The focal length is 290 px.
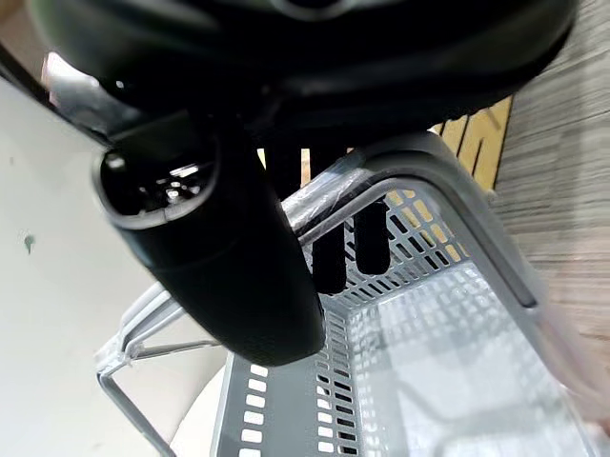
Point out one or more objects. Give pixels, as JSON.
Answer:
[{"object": "handles", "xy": [335, 205]}]

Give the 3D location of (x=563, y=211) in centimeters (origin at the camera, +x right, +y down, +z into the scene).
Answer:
(68.7, -7.0, 75.3)

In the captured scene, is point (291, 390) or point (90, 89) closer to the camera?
point (90, 89)

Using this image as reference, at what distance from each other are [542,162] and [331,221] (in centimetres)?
109.0

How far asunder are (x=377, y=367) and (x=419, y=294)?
104 mm

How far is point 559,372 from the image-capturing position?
0.099m

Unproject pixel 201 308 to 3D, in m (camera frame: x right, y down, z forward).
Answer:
(-0.022, 0.015, 0.063)

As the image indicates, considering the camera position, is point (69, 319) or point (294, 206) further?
point (69, 319)

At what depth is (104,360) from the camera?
0.157 metres

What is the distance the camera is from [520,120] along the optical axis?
3.334ft

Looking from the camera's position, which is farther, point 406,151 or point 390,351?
point 390,351

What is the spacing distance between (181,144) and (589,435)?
0.990ft

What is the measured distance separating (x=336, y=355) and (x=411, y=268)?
147 millimetres

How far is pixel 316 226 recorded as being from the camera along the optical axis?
8.6 cm

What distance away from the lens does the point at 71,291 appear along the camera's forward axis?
781 mm

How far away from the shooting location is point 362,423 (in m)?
0.329

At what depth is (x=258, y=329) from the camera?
0.070m

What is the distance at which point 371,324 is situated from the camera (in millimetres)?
383
